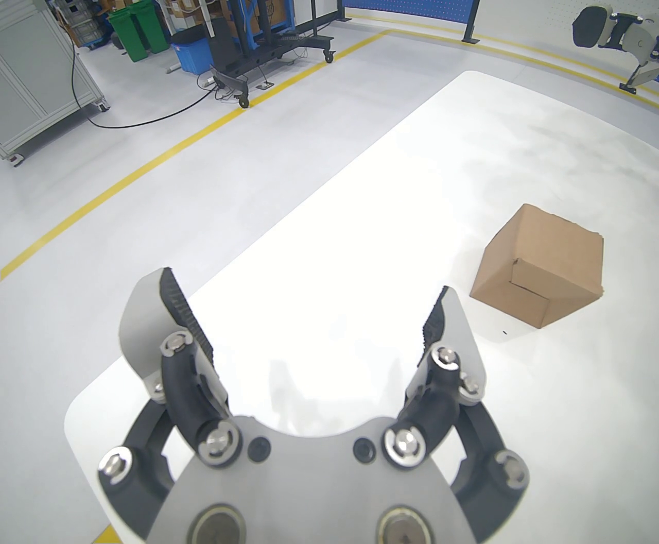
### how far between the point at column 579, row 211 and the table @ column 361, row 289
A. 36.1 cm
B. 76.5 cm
A

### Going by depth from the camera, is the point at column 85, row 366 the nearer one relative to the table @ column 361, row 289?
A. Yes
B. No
B

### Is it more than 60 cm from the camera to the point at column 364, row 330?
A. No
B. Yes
A

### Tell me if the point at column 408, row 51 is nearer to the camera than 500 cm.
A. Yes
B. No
A

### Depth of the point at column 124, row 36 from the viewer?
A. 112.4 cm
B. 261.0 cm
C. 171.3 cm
B

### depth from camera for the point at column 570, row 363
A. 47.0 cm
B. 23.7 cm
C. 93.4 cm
B

